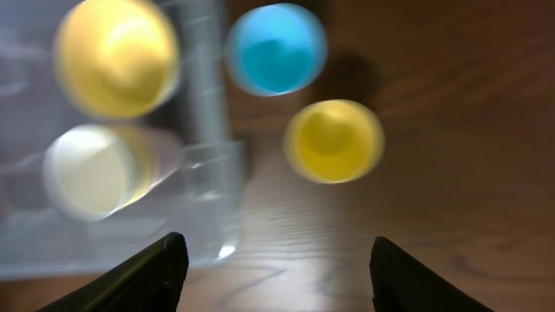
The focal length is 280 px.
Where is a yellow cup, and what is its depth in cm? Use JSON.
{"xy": [334, 133], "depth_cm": 26.2}
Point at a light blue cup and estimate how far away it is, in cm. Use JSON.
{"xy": [276, 43], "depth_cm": 25.4}
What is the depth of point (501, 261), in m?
0.334
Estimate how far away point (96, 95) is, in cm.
29.3
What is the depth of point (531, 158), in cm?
31.1
